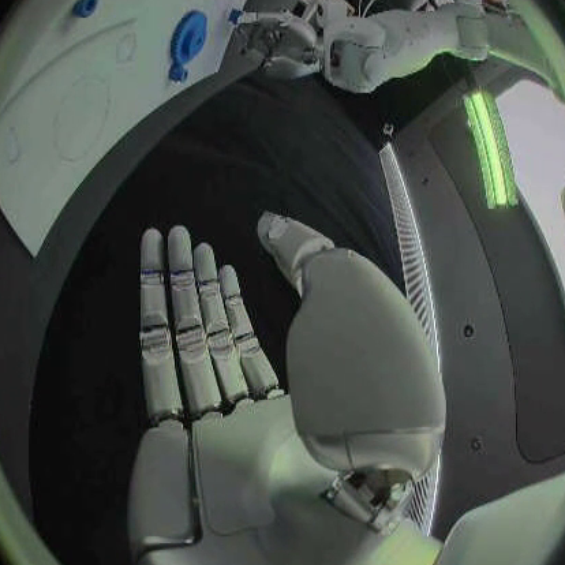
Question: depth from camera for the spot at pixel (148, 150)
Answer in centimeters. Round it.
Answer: It's roughly 22 centimeters from the lens.

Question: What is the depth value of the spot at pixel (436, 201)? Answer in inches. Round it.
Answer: It's 53 inches away.

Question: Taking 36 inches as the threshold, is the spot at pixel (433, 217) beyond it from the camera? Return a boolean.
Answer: true

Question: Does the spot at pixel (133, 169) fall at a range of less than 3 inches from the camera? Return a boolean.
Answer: false

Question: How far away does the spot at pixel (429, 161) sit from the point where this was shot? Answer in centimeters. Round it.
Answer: Approximately 152 centimeters.

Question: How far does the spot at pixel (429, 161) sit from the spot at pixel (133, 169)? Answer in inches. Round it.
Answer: Best guess: 98 inches.

